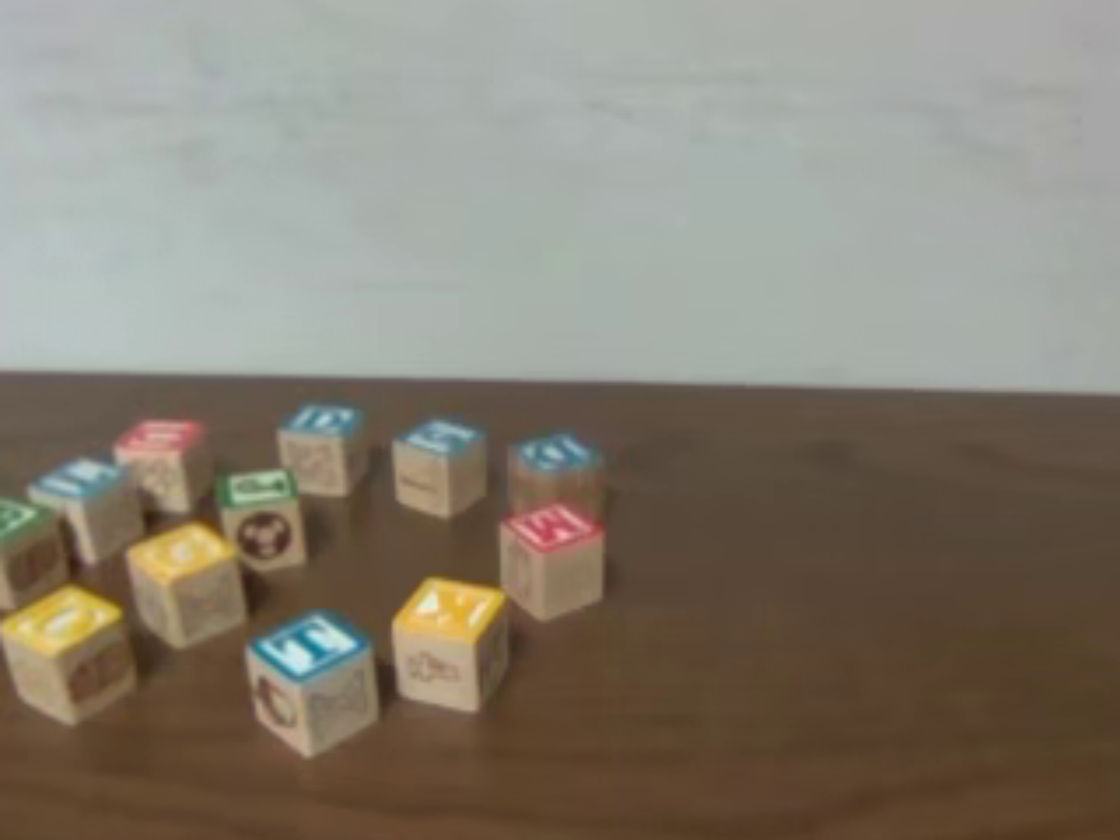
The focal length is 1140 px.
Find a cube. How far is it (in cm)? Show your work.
Pixel: (316, 701)
Edges: (285, 624), (343, 740)
Apparent size = √((343 − 285)² + (740 − 624)²) = 130 px
Real size ≈ 4.1 cm
Depth = focal length × real size ÷ apparent size = 1140 × 4.1 ÷ 130 = 36.0 cm
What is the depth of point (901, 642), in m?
0.414
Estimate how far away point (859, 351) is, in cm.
61.4
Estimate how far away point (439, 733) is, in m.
0.369
